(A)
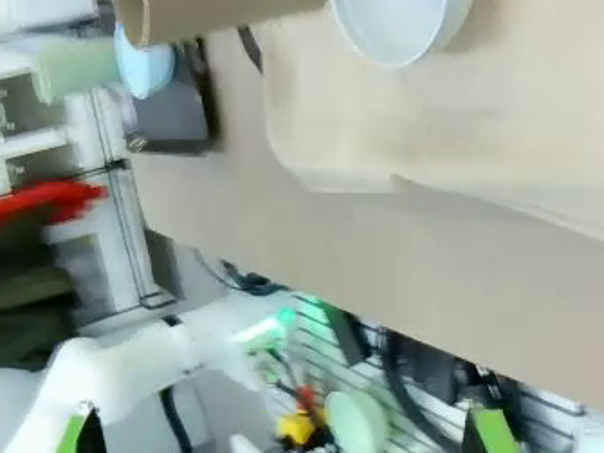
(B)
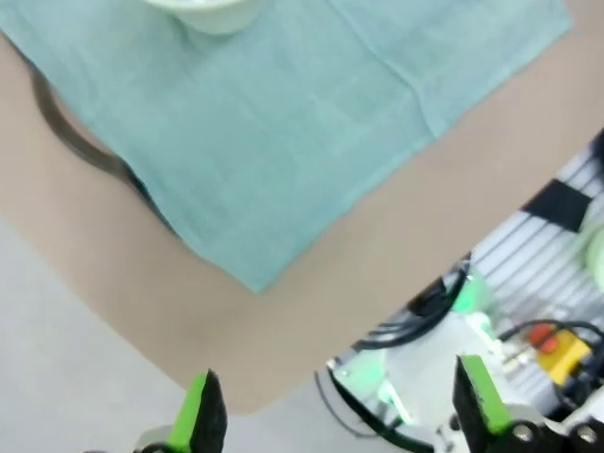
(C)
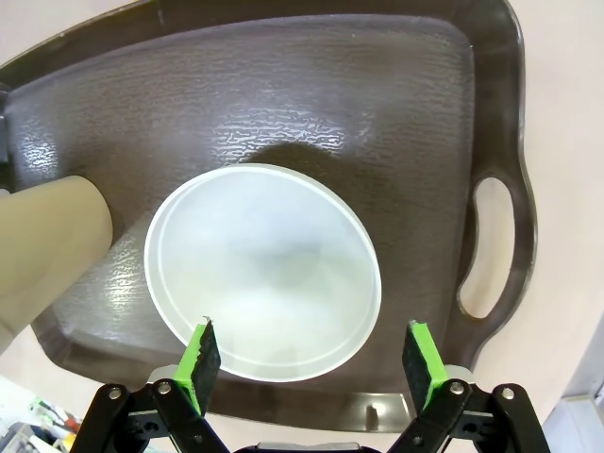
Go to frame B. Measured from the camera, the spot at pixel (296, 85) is 30.7 cm away.
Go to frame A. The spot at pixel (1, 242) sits 384.1 cm from the camera.
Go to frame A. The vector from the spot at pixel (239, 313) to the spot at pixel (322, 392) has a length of 19.8 cm.
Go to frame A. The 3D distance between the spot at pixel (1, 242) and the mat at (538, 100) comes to 403.3 cm.
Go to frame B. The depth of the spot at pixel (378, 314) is 38.4 cm.
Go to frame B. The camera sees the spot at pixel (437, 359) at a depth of 48.6 cm.
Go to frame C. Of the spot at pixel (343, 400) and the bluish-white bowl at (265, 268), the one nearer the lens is the bluish-white bowl at (265, 268).
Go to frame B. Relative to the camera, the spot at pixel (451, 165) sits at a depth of 35.2 cm.
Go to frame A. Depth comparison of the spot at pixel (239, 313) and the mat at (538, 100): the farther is the spot at pixel (239, 313).
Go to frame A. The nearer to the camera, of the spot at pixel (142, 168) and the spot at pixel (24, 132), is the spot at pixel (142, 168).
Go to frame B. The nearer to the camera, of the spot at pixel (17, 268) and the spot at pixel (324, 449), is the spot at pixel (17, 268).
